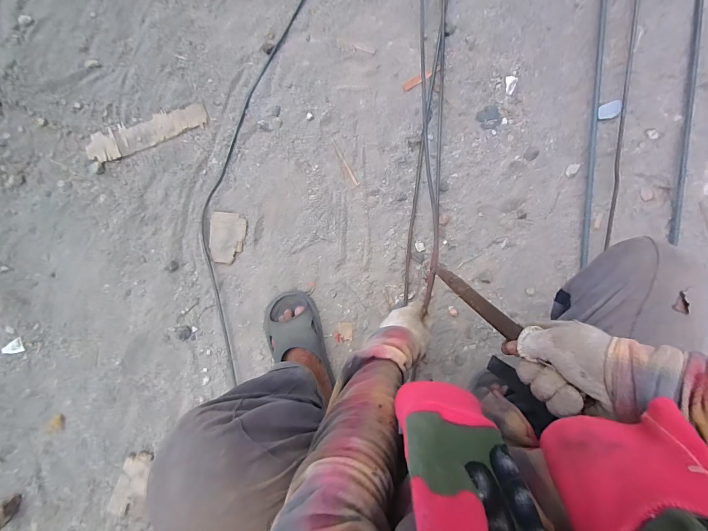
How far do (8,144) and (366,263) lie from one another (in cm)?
74.5

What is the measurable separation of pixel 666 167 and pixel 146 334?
3.455 feet

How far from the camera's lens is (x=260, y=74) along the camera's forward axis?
2.323 ft

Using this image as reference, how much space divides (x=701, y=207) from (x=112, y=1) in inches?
46.95

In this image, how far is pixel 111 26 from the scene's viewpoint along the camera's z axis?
0.700 m

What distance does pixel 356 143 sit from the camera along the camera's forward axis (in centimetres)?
69.5

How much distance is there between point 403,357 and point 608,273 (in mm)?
272

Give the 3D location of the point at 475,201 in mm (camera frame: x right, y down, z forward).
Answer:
(239, -125, 689)

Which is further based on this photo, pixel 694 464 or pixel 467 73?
pixel 467 73

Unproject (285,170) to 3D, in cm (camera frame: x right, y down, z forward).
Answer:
(-13.8, -19.0, 70.4)

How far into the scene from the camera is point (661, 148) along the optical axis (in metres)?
0.651

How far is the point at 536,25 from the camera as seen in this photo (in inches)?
26.02

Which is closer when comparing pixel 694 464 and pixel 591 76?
pixel 694 464

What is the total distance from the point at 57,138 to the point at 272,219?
18.00 inches

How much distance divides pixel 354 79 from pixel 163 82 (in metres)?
0.386

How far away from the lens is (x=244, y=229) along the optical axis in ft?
2.344

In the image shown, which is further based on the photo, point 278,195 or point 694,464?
point 278,195

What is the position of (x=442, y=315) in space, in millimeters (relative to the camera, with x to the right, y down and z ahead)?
(175, 98, 693)

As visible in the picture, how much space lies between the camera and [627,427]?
0.794 feet

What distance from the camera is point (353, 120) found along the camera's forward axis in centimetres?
69.4

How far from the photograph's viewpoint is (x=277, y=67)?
2.309 feet
